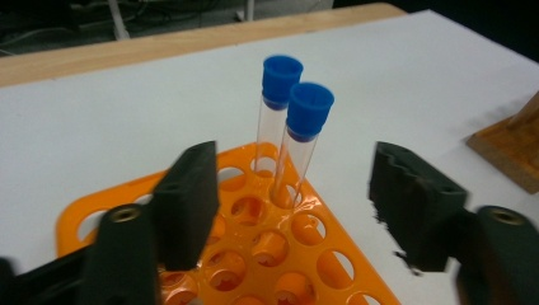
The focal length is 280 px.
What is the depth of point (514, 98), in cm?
33.8
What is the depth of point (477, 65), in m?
0.387
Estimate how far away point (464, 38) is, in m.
0.445
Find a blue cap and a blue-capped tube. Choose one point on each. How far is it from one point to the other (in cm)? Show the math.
Blue cap: at (284, 67), depth: about 11.5 cm
Blue-capped tube: at (312, 98), depth: about 10.3 cm
Difference across the image: about 1.8 cm
Depth difference = 11.5 - 10.3 = 1.2 cm
Straight-line distance = sqrt(difference across the image^2 + depth difference^2) = sqrt(1.8^2 + 1.2^2) = 2.2 cm
